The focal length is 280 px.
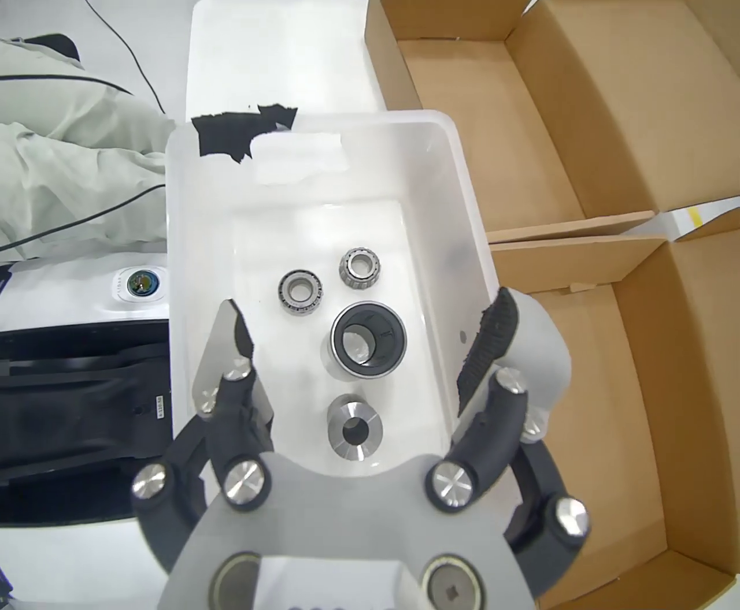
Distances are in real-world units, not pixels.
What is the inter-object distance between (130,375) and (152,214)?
1.016 ft

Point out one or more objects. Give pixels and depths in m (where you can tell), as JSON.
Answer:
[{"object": "pale cloth", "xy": [59, 172]}, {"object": "silver bushing", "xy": [352, 431], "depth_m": 0.183}, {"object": "large black-rimmed bearing", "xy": [368, 339]}, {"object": "bin", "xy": [439, 190], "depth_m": 0.216}]

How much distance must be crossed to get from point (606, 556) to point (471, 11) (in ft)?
1.99

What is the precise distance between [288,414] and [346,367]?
89 millimetres

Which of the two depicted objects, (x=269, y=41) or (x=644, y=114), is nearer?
(x=644, y=114)

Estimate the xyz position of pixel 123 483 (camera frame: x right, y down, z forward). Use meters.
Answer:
(-0.416, 0.332, 0.448)

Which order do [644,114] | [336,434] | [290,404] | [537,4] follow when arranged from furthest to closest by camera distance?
[537,4], [644,114], [290,404], [336,434]

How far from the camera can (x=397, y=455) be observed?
0.757 feet

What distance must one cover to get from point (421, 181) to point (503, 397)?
212 millimetres

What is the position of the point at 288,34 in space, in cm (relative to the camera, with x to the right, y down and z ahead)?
(-8.9, -31.7, 32.1)

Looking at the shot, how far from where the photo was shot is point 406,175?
0.828 ft

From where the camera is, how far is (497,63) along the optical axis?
342mm

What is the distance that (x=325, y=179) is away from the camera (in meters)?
0.24

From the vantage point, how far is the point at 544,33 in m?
0.30

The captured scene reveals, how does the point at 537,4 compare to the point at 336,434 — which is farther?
the point at 537,4

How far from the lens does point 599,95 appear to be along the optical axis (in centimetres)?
26.7

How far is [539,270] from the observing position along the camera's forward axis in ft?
0.78

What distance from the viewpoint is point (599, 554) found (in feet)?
0.73
